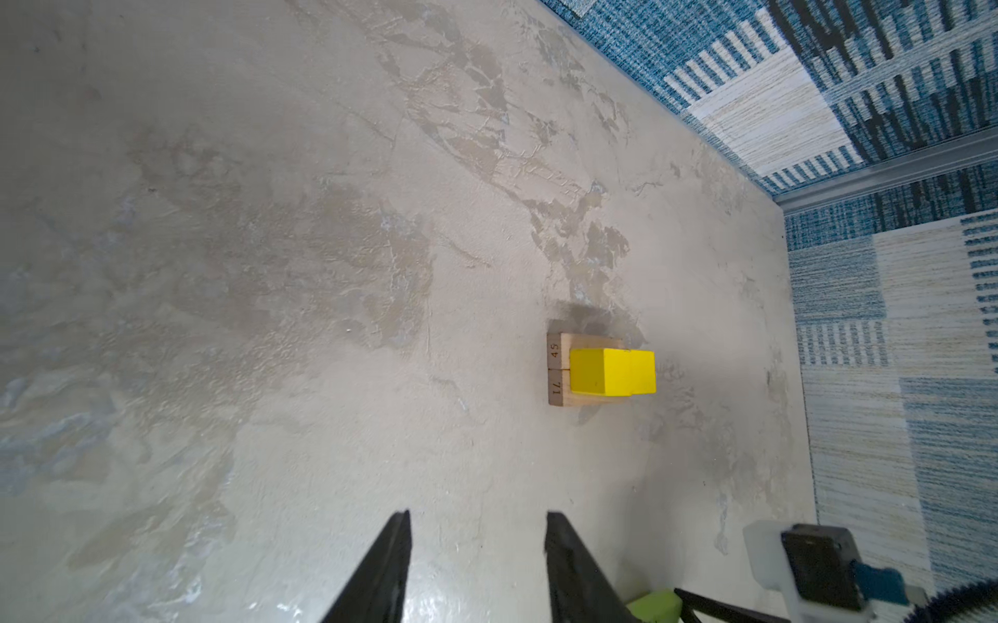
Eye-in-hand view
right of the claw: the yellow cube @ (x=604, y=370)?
Yep

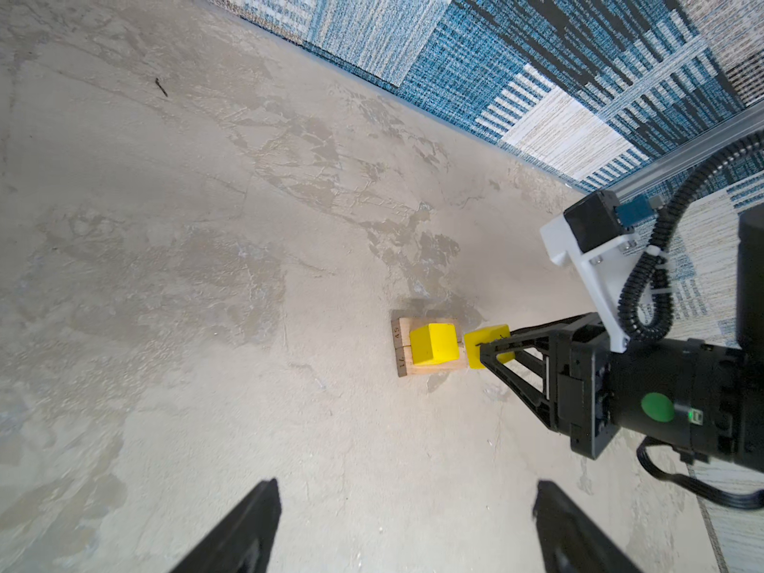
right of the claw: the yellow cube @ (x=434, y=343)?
Yep

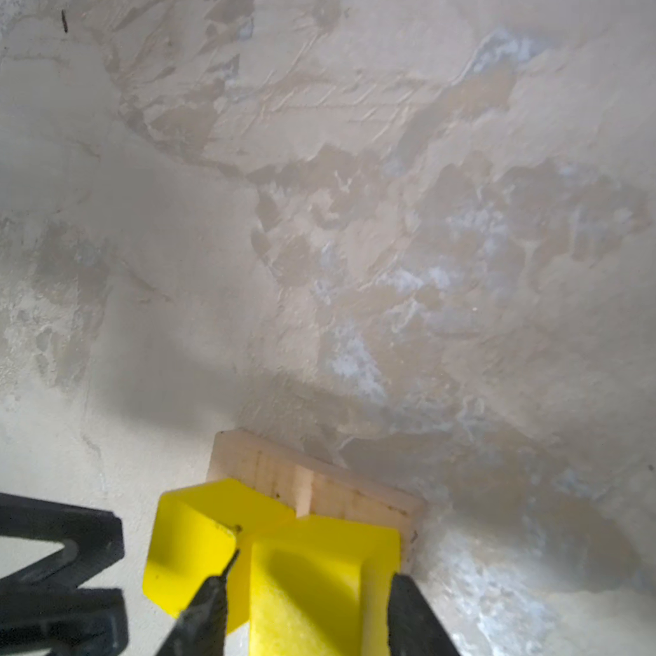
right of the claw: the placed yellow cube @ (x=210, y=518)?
Nope

